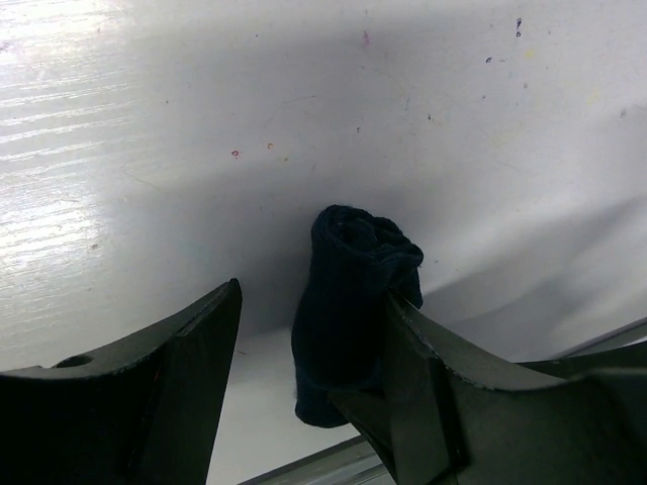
**Question:** Depth of pixel (129, 218) from the viewer? A rough figure will do.
**Answer:** 13 cm

**Question:** How far would I have to move to get from pixel (179, 456) to pixel (618, 231) in a straight line? A rough figure will do.
**Answer:** 23 cm

**Question:** depth check: pixel (454, 138) vs pixel (294, 412), which is farther
**Answer:** pixel (294, 412)

